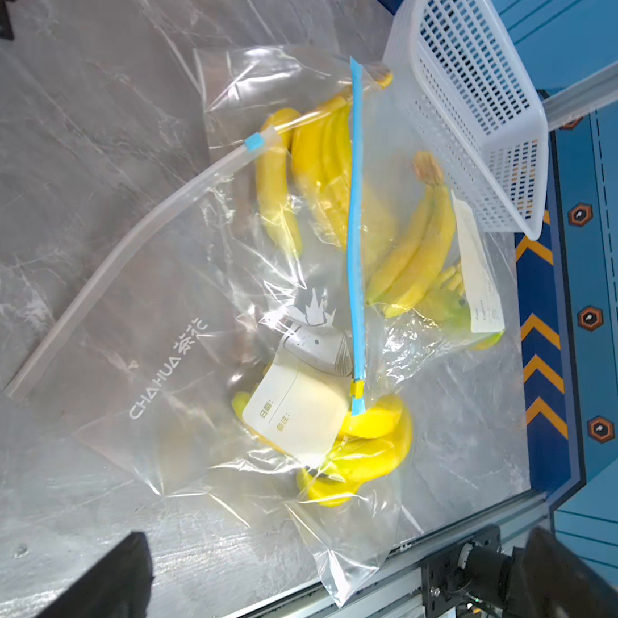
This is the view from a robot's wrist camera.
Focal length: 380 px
1. Putting the banana located at [422, 271] and the white label located at [297, 408] in a lunchbox without changing their sideways order in the image, on which side does the banana located at [422, 271] end up: left or right? Answer in JSON.
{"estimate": "right"}
2. Scanning this photo from bottom to top, which do you reach first, the white label located at [297, 408] or the banana located at [422, 271]? Answer in JSON.
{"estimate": "the white label"}
3. In image pixels, stepping by dx = x of the white label located at [297, 408] minus x of the banana located at [422, 271] moves you which way, left or right? Answer in JSON.
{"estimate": "left"}
